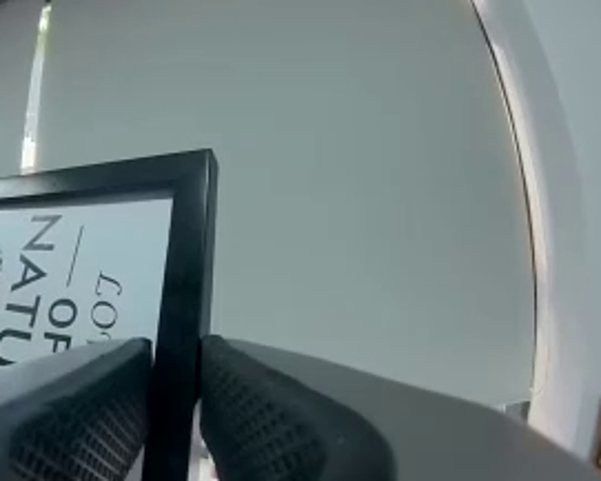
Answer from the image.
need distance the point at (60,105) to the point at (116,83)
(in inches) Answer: 12.2
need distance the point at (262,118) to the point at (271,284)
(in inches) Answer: 22.9
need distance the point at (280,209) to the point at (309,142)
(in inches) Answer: 9.9
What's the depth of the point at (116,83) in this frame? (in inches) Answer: 45.7
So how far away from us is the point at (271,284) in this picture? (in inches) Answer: 46.0
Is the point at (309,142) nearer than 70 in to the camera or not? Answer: Yes
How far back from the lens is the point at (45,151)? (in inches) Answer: 45.7
